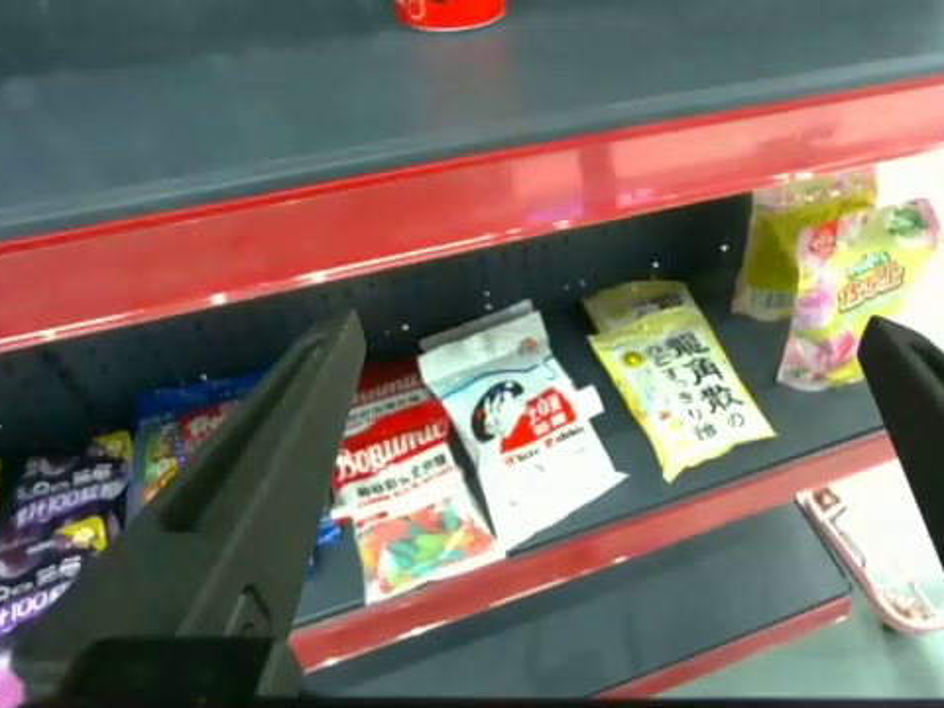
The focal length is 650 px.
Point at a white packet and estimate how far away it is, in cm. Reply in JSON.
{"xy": [496, 376], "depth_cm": 66.9}
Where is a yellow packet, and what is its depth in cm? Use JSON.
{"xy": [661, 354], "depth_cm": 71.7}
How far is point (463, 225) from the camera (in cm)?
28.4
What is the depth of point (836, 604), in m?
0.978
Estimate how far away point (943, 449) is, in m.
0.103
